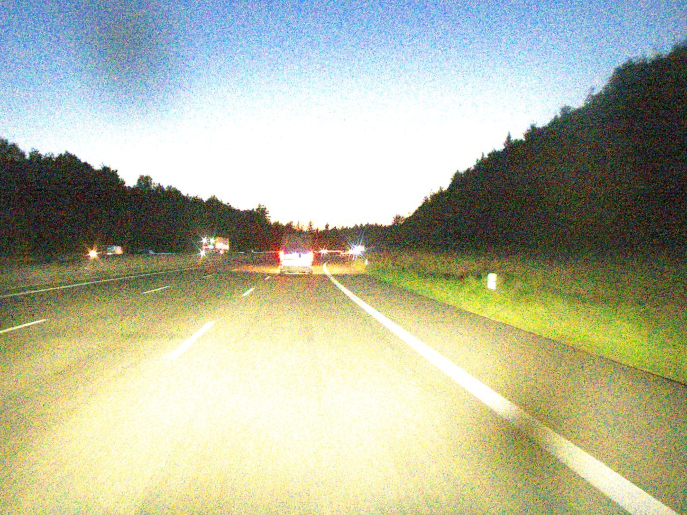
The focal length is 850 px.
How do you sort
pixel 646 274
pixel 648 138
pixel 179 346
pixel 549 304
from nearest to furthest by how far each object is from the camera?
pixel 179 346, pixel 549 304, pixel 646 274, pixel 648 138

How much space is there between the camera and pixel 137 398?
877cm

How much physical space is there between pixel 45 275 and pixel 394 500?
105 feet

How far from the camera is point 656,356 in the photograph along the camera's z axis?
1260 centimetres

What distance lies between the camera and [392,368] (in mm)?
11598

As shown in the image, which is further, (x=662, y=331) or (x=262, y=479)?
(x=662, y=331)

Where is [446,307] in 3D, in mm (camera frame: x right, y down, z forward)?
(3003, 1388, 25145)

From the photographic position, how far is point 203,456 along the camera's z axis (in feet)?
21.2

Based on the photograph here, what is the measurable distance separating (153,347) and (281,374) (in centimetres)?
359

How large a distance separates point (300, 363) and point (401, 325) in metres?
6.82

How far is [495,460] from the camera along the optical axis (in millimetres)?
6506

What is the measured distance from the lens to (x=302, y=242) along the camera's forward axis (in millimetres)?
51019

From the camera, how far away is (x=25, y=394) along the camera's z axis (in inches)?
355

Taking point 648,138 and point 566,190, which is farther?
point 566,190

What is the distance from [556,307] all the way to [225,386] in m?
9.83

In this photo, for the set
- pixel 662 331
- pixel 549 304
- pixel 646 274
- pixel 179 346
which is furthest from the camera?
pixel 646 274

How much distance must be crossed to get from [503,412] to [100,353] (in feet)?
21.8

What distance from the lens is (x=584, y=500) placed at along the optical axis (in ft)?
18.2

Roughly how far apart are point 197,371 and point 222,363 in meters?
0.94

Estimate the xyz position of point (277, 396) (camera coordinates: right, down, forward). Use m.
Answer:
(-0.71, 1.42, 9.12)

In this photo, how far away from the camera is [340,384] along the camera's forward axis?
10046mm

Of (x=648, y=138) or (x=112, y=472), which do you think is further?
(x=648, y=138)

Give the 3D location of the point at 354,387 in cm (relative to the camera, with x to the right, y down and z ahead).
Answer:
(13, 143, 985)
